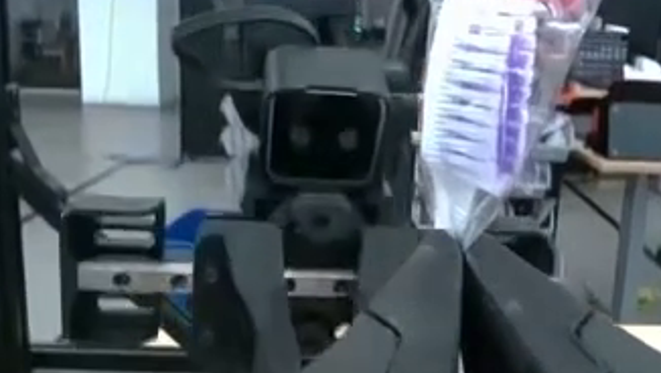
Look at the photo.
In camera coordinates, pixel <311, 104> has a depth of 25.0 centimeters.
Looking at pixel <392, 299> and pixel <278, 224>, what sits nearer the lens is pixel <392, 299>.
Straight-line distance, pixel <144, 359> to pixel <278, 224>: 48.6 centimeters.
